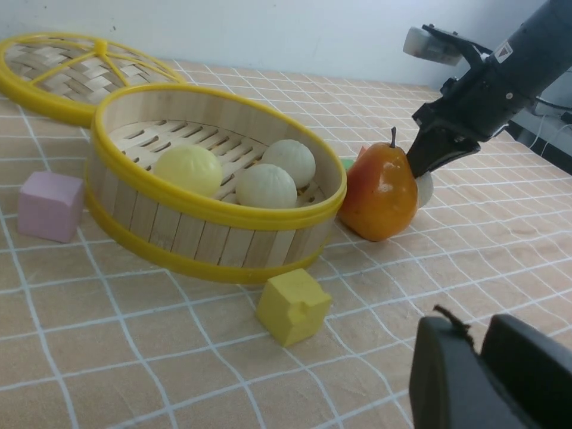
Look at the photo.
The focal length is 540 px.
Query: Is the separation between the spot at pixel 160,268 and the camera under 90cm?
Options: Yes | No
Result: Yes
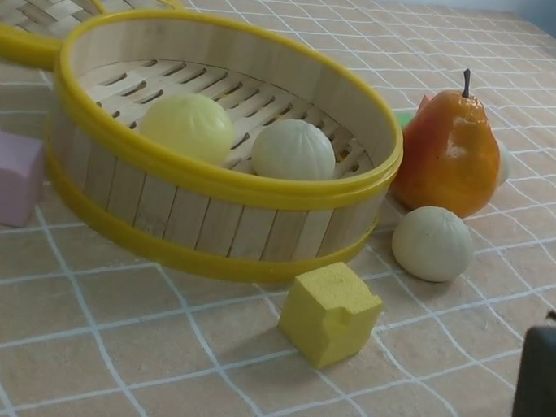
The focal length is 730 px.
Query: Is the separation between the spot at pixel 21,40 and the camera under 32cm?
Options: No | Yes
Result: No
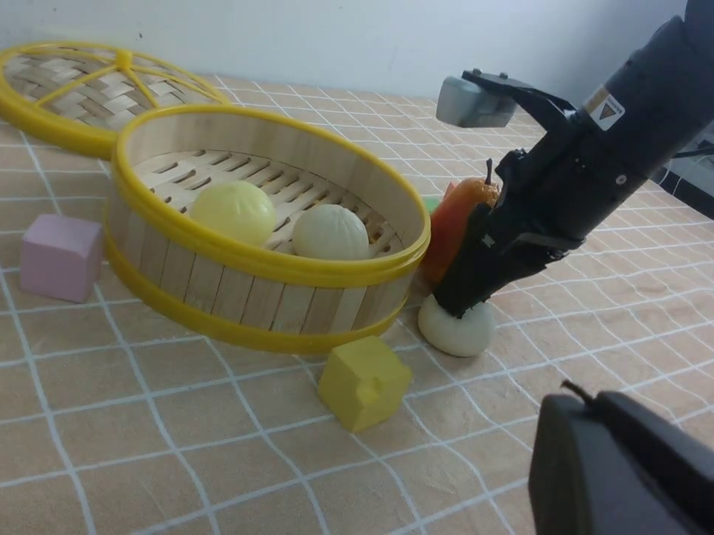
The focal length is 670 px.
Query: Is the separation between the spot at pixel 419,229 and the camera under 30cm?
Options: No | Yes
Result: No
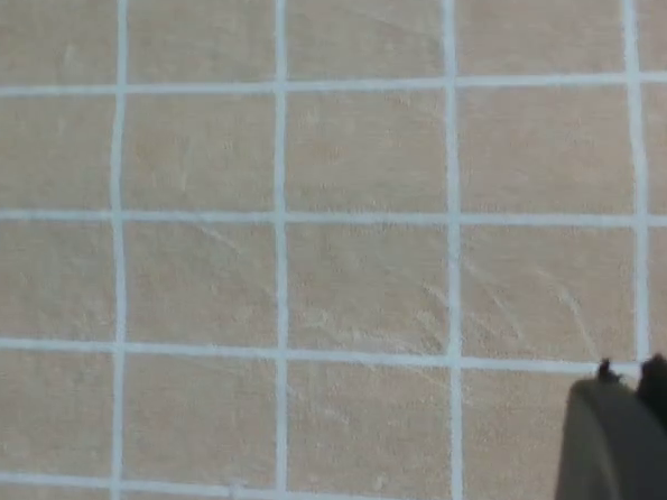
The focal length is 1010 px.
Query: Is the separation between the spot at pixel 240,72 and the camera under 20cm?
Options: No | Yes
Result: No
